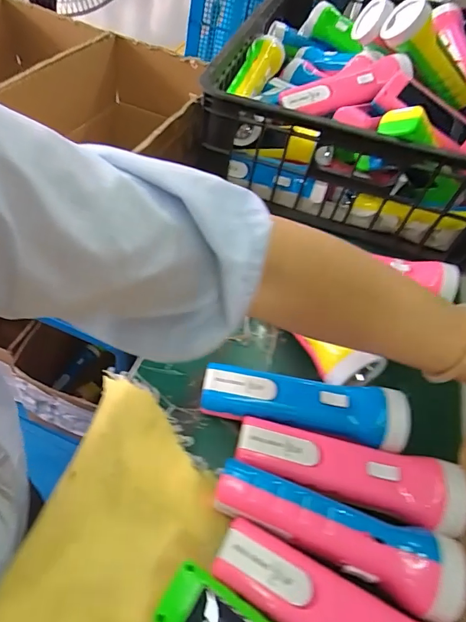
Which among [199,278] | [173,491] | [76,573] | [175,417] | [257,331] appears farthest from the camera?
[257,331]

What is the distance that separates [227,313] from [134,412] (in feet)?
0.508

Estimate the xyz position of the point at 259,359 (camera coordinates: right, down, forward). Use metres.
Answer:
(0.025, 0.048, 0.422)

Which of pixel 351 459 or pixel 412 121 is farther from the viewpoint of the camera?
pixel 412 121

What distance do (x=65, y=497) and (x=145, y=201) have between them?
23.1cm

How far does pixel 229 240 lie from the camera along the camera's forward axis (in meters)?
0.229

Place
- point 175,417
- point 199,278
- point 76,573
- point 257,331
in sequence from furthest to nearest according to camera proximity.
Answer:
1. point 257,331
2. point 175,417
3. point 76,573
4. point 199,278

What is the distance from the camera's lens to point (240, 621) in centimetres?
25.2

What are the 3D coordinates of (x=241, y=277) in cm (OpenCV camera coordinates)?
(0.4, -1.9, 22.9)

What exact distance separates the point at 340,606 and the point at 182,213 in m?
0.254

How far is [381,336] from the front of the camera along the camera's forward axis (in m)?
0.301

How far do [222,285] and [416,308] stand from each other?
13.9 cm

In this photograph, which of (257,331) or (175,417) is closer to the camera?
(175,417)

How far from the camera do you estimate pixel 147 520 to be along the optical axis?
11.85 inches

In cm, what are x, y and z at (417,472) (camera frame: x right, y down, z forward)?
(13.6, 12.0, 32.6)

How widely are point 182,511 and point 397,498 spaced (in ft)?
0.513

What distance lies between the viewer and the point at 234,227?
234mm

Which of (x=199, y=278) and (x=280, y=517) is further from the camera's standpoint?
(x=280, y=517)

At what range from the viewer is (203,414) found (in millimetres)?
363

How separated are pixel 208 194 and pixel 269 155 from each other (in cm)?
35.2

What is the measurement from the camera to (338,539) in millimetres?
287

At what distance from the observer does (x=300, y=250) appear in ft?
0.899

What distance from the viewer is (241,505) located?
0.961 feet
